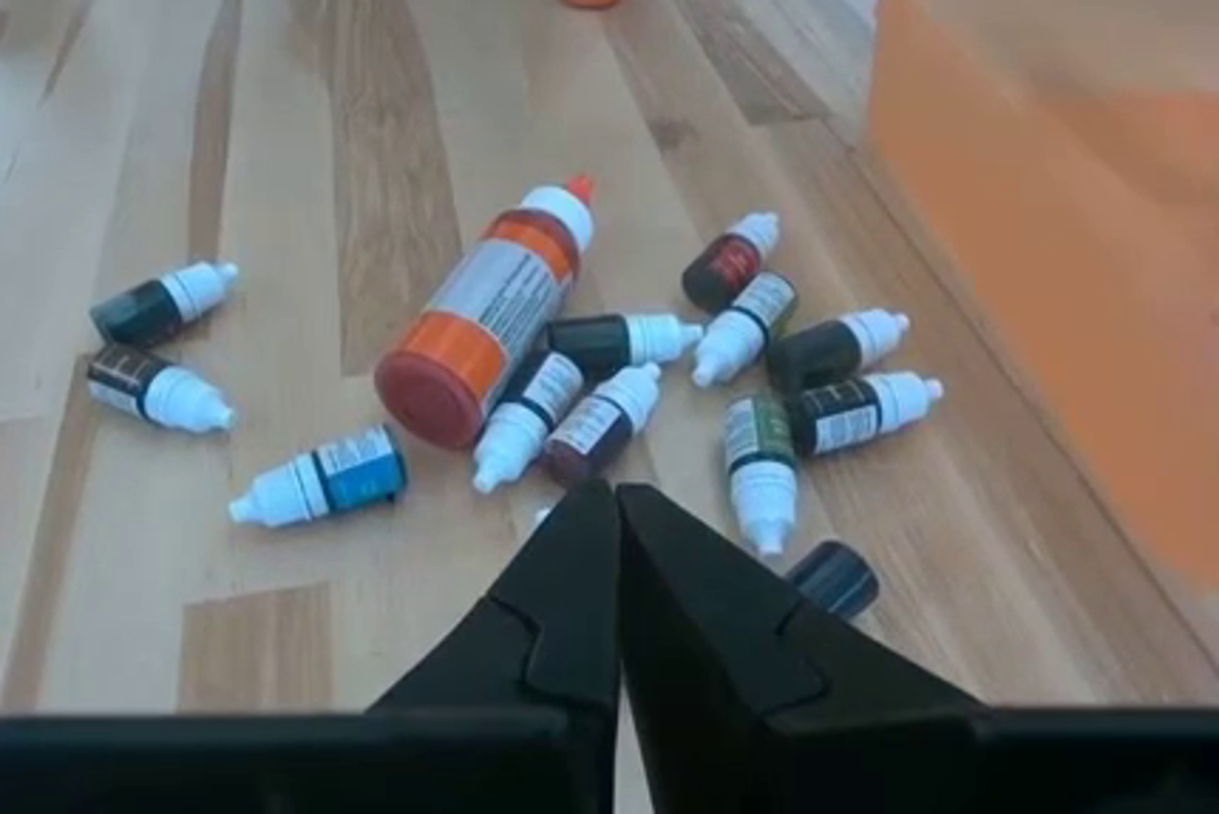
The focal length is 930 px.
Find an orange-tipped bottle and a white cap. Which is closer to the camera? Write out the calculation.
Orange-tipped bottle: at (443, 375), depth ≈ 25.8 cm
White cap: at (758, 225), depth ≈ 32.5 cm
Depths: 25.8 < 32.5
Answer: orange-tipped bottle
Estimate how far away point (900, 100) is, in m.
0.360
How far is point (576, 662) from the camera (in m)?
0.064
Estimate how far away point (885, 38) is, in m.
0.364
